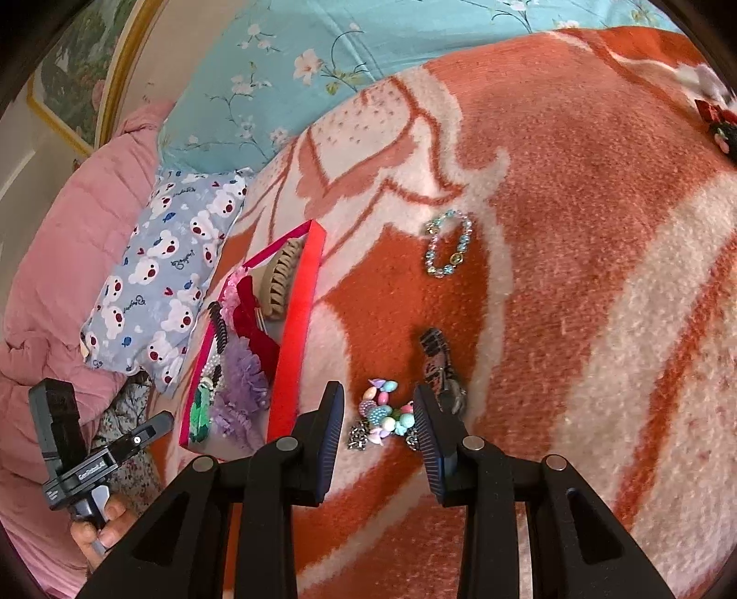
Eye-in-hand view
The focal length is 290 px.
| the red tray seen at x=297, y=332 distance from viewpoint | 264 millimetres |
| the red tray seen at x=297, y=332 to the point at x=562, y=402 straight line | 225 millimetres |
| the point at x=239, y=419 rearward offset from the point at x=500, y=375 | 86 millimetres |
